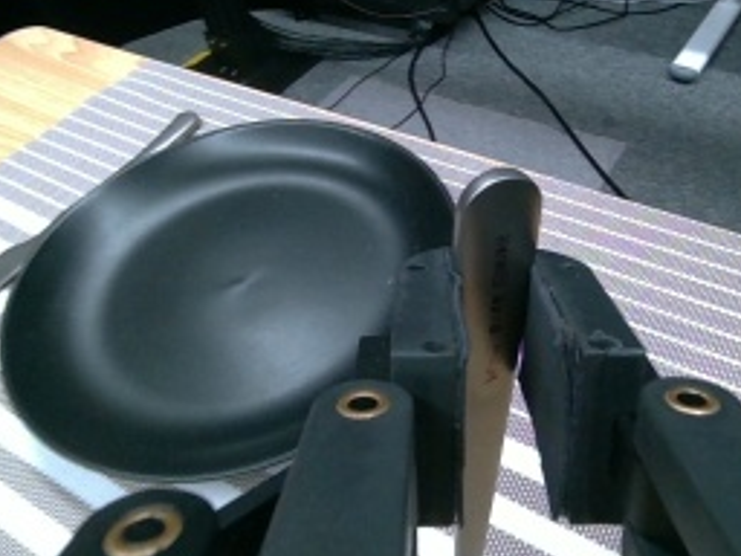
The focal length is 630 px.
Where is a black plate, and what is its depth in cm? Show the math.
Location: (201, 296)
Edge pixels: (83, 462), (335, 126)
Size in the image = sqrt((335 - 83)**2 + (462 - 126)**2) = 420 px
True size ~ 20.3 cm
Distance = focal length * true size / size in the image = 630 * 20.3 / 420 = 30.4 cm
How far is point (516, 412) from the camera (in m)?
0.26
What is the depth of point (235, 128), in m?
0.35
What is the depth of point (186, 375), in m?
0.28
